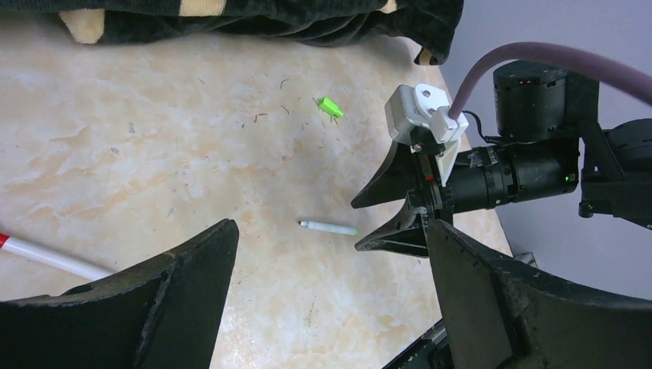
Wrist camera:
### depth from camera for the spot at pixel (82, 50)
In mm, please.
286 millimetres

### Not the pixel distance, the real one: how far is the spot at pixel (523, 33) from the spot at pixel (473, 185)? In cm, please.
53.0 centimetres

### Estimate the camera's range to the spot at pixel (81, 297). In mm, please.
64 millimetres

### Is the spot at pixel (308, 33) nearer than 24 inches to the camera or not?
yes

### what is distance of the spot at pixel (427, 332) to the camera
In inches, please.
17.5 inches

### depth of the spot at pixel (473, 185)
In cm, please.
28.5 centimetres

